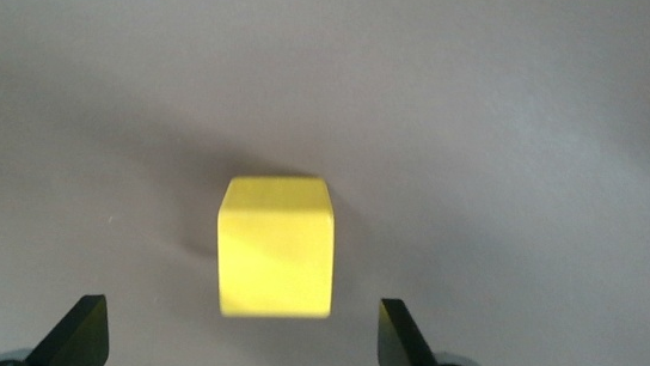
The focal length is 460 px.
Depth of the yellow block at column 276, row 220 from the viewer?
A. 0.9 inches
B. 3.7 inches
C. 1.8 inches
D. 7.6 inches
D
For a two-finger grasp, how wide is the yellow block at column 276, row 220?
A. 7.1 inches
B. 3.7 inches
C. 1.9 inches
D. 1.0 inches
C
